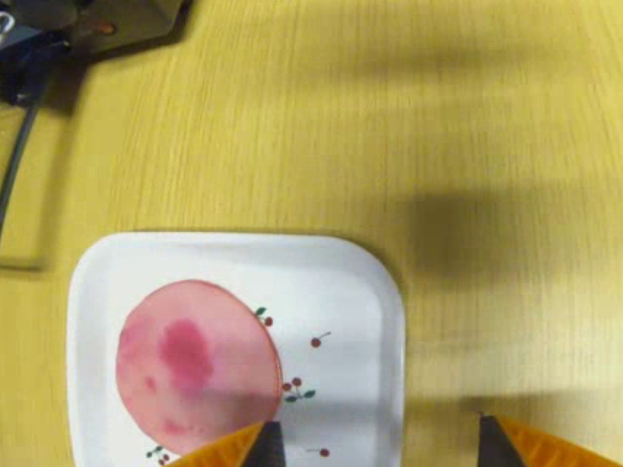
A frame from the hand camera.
1. Is it more than 30cm from the camera to the table at (600, 170)?
(A) No
(B) Yes
(A) No
2. So how much further back is the spot at pixel (374, 12) than the spot at pixel (315, 450), then?
(A) 2.8cm
(B) 1.7cm
(A) 2.8cm
3. Could you estimate how far the white plate at (366, 330) is from the camera?
(A) 17.8cm
(B) 32.5cm
(C) 9.8cm
(A) 17.8cm
4. If you measured from the camera, would the spot at pixel (302, 158) or the spot at pixel (60, 278) be closer?
(A) the spot at pixel (60, 278)
(B) the spot at pixel (302, 158)
(B) the spot at pixel (302, 158)
5. At what distance from the camera does the spot at pixel (347, 153) appear?
(A) 18.8cm
(B) 37.8cm
(C) 9.4cm
(A) 18.8cm
6. If you stretched a string from the white plate at (366, 330) straight to the table at (600, 170), how long would it be?
(A) 5.8cm
(B) 11.9cm
(C) 24.7cm
(B) 11.9cm
7. I need to know if the spot at pixel (490, 234) is closer than 30cm to the camera.
(A) No
(B) Yes
(B) Yes
